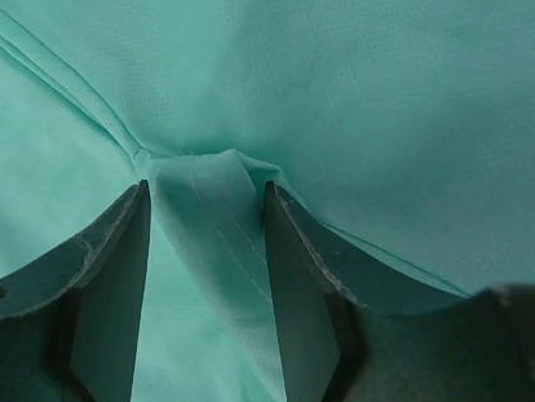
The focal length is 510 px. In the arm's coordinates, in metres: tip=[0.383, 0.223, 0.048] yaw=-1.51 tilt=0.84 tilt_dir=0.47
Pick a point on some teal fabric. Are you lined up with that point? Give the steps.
Teal fabric: pixel (57, 10)
Where the gripper would land if it went straight down: (217, 192)
Error right in the image ≈ -0.076 m
Error up in the image ≈ 0.062 m
Image right, in the arm's axes = (cos(yaw), sin(yaw)) = (cos(-1.51), sin(-1.51)) = (0.061, -0.998)
Image up, in the arm's axes = (-sin(yaw), cos(yaw)) = (0.998, 0.061)
Move = error right · image right + error up · image up = -0.076 · (0.061, -0.998) + 0.062 · (0.998, 0.061) = (0.057, 0.080) m
Target = tip + move = (0.383, 0.223) + (0.057, 0.080) = (0.440, 0.303) m
Length of the move = √(0.057² + 0.080²) = 0.098 m
Lined up (within 0.02 m)? 0.098 ≥ 0.02, so no
